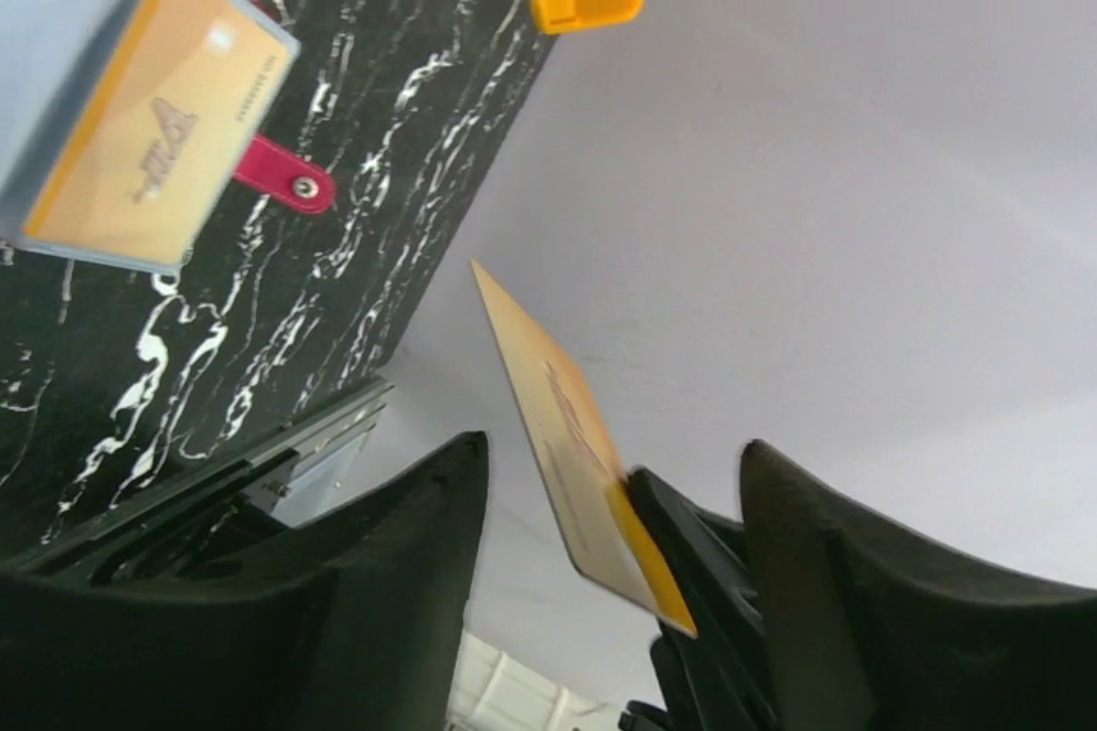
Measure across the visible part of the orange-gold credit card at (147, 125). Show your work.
Physical span ≈ 5.1 cm
Edge pixels: (91, 96), (232, 170)
Span in the image = √((232 - 91)² + (170 - 96)²) = 159 px
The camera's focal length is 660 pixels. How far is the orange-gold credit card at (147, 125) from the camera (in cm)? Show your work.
Distance = focal length × physical span / span in the image = 660 × 5.1 / 159 = 21.2 cm
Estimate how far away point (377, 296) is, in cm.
54.8
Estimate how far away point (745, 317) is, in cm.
68.2
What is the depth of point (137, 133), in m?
0.19
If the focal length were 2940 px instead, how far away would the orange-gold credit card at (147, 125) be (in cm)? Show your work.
Distance = focal length × physical span / span in the image = 2940 × 5.1 / 159 = 94.3 cm
